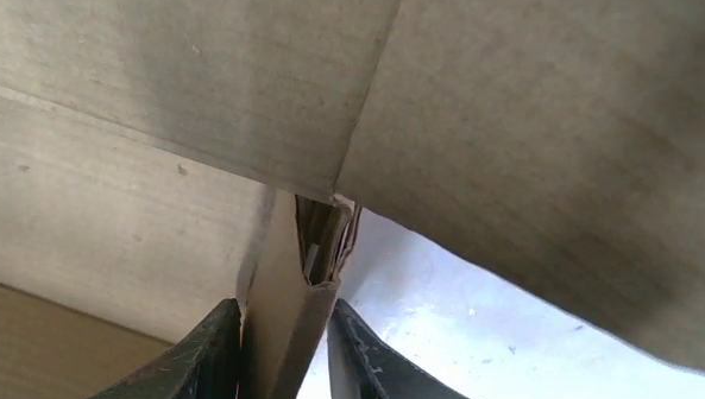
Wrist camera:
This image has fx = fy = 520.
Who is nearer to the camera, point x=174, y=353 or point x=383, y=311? Point x=174, y=353 is closer.
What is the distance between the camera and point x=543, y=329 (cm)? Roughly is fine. 15 cm from the camera.
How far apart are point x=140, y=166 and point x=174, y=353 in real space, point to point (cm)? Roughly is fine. roughly 6 cm
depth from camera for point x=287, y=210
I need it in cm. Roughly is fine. Its depth is about 12 cm.
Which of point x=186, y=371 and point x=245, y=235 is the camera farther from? Point x=245, y=235 is more distant.
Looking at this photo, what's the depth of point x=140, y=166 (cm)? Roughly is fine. The depth is 13 cm.
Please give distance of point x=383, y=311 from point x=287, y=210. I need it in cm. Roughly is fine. They're about 5 cm apart.
